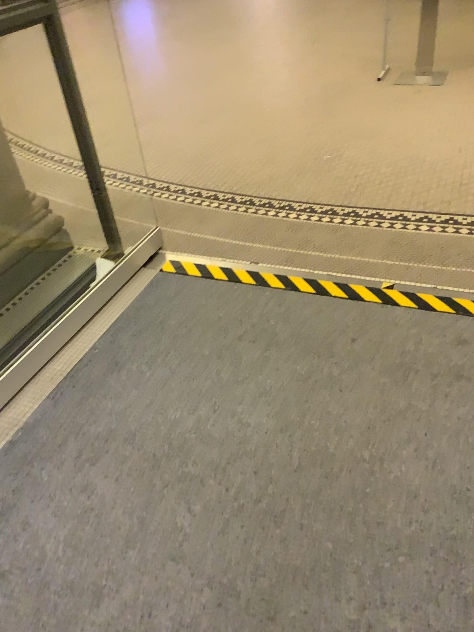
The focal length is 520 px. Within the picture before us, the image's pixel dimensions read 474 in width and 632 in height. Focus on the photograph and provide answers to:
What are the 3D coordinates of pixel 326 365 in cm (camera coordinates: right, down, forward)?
(34, 21, 196)

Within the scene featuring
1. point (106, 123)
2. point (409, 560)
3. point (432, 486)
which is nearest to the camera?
point (409, 560)

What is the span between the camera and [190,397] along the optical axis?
1.90 metres

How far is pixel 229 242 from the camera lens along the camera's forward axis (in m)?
2.76

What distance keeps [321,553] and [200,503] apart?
0.38m

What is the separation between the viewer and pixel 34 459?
173 cm

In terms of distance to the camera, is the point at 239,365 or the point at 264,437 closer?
the point at 264,437

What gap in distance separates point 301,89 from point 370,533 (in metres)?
4.47

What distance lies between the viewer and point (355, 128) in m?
3.92

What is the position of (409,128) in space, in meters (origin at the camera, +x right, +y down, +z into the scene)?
(1.26, -1.31, 3.79)

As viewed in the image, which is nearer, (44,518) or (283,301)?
(44,518)

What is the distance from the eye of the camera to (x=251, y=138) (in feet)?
13.1

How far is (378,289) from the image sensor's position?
2.30 metres

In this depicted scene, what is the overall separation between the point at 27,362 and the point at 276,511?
114 centimetres

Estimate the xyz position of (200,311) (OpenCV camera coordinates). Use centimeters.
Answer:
(-16, 1, 231)

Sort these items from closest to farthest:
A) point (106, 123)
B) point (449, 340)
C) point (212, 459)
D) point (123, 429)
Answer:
point (212, 459), point (123, 429), point (449, 340), point (106, 123)

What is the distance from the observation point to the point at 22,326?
2.40m

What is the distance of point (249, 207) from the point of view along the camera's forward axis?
305cm

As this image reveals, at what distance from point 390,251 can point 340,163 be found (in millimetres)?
1130

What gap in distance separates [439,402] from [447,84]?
387cm

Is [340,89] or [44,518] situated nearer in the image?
[44,518]

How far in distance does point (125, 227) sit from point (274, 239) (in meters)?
0.88

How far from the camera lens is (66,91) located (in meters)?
2.35
